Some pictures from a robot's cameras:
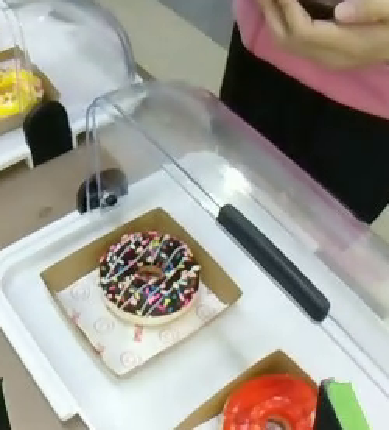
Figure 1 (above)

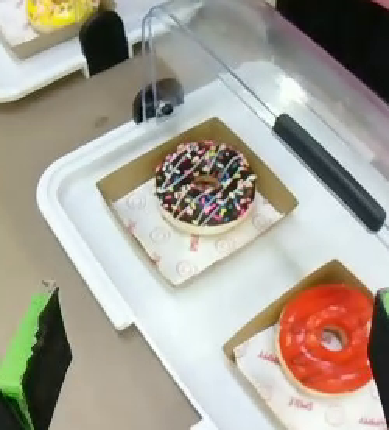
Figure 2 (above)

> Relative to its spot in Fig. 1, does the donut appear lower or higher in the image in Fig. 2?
Higher
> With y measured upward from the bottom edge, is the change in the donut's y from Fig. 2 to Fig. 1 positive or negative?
Negative
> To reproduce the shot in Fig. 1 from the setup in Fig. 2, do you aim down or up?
Up
